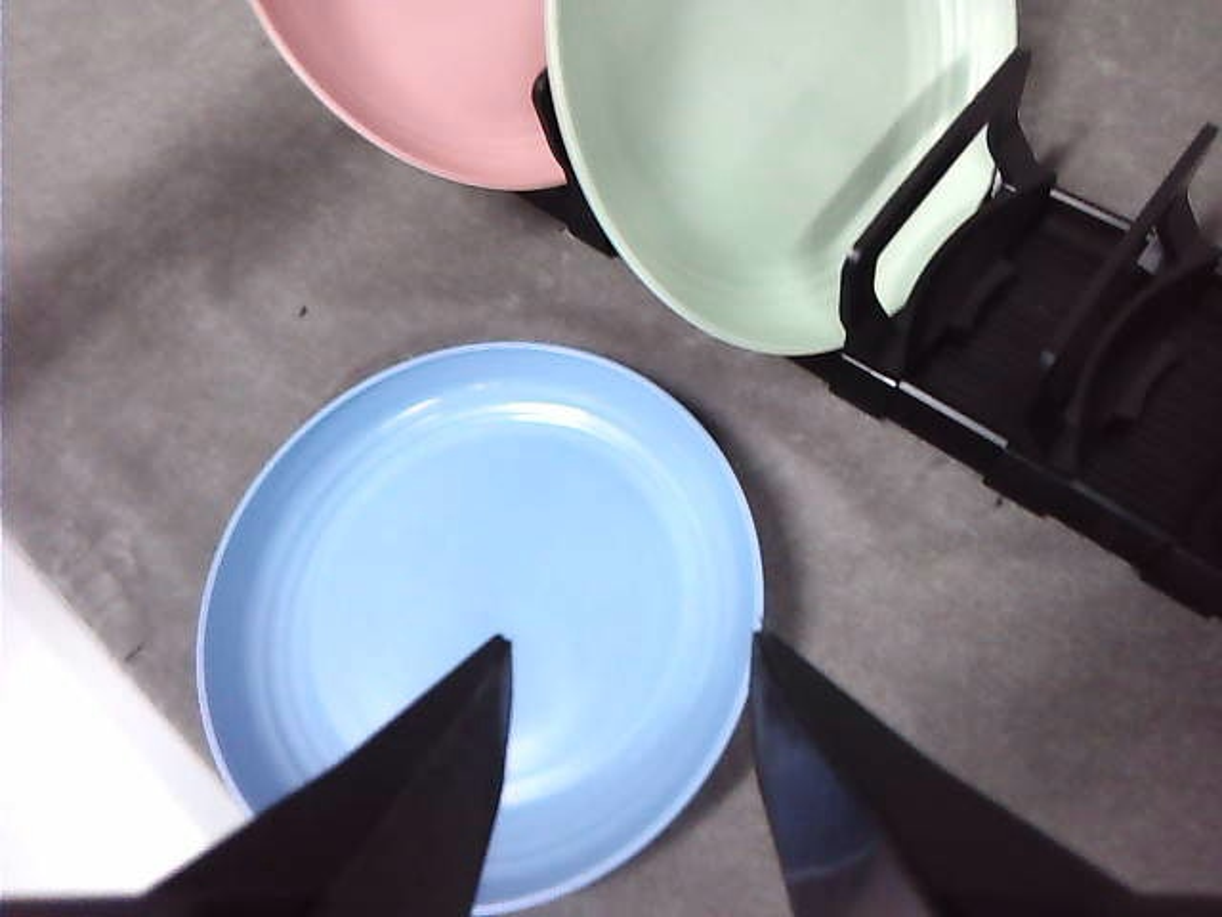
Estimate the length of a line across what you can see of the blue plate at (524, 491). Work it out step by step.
True size ≈ 19.6 cm
Opposite edges: (245, 498), (734, 724)
Size in pixels = sqrt((734 - 245)^2 + (724 - 498)^2) = 539 px
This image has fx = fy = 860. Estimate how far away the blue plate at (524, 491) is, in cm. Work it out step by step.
Distance = focal length * true size / size in pixels = 860 * 19.6 / 539 = 31.3 cm
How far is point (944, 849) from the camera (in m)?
0.070
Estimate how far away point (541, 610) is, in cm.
31.4
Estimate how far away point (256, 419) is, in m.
0.370
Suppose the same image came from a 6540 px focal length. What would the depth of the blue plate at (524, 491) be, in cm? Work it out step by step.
Distance = focal length * true size / size in pixels = 6540 * 19.6 / 539 = 237.8 cm
